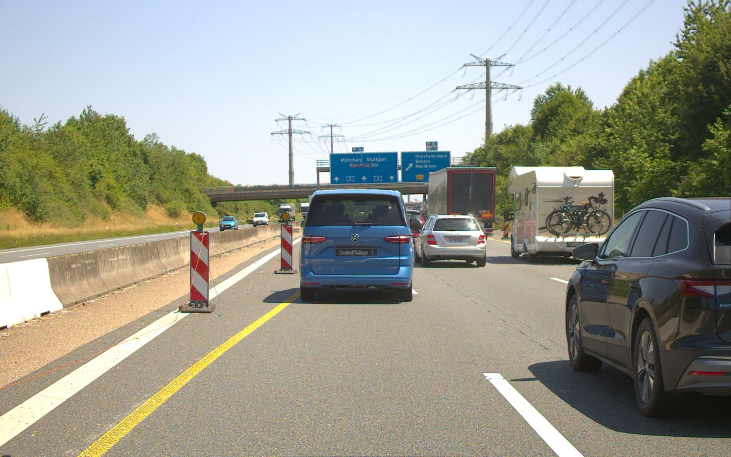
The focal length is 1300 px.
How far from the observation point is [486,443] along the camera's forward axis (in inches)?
337

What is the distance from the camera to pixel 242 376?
11760 mm

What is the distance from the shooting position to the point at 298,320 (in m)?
17.7

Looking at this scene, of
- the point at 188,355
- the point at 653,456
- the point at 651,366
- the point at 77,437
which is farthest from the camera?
the point at 188,355

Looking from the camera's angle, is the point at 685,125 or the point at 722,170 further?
the point at 685,125

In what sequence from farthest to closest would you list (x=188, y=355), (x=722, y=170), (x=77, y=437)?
(x=722, y=170), (x=188, y=355), (x=77, y=437)

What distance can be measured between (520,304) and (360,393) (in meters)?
10.6

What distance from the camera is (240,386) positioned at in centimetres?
1123

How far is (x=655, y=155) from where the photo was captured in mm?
71455

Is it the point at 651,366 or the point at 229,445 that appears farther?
the point at 651,366

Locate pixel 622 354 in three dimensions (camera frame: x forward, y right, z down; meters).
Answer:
(10.49, 2.09, 1.05)

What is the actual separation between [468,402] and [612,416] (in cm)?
126

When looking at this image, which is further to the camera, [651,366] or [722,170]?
[722,170]

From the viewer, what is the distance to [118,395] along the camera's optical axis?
10711 millimetres

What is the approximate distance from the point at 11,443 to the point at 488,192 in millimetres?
60680

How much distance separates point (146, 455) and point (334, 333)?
8049mm

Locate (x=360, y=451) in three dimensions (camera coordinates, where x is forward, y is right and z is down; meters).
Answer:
(8.18, -0.01, 1.42)

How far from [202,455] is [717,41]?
214ft

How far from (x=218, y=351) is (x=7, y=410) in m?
4.24

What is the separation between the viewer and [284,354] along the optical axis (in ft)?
44.8

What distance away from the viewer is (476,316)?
18673 millimetres

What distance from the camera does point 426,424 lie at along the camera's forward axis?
9293 mm

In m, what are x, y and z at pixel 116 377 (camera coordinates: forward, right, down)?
(11.74, -2.22, 1.37)
